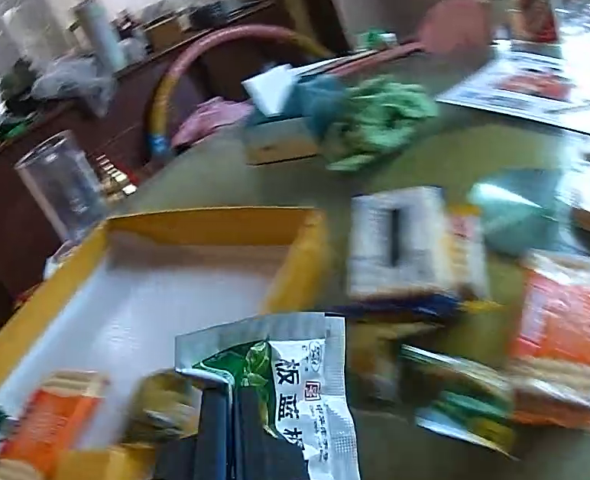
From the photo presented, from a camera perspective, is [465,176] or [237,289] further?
[465,176]

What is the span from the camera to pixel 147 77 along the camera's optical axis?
4.424 ft

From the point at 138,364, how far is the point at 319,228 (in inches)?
6.28

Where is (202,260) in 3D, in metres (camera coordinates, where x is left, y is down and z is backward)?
(0.078, 0.017, -0.392)

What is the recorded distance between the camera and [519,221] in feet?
1.073

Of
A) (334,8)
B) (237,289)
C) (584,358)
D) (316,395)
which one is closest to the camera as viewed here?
(316,395)

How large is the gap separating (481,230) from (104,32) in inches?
52.10

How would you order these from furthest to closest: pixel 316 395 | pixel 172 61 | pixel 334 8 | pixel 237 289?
pixel 334 8 > pixel 172 61 > pixel 237 289 > pixel 316 395

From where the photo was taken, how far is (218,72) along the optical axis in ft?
4.937

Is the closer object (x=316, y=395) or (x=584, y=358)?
(x=316, y=395)

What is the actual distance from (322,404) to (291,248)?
23.7 centimetres

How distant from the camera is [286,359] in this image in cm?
13.1

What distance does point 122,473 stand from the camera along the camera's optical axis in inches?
8.17

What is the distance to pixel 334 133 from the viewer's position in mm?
517

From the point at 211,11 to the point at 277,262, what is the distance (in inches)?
53.73

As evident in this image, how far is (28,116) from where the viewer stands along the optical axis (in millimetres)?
1212

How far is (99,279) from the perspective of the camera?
0.415 m

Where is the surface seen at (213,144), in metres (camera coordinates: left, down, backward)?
(0.110, -0.133, -0.636)

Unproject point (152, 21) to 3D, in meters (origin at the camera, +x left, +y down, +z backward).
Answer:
(0.447, -0.743, -1.402)

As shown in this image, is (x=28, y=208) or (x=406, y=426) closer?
(x=406, y=426)

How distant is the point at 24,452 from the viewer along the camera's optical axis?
0.239 meters

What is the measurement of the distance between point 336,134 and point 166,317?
0.921 feet

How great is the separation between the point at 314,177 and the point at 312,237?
16.7cm
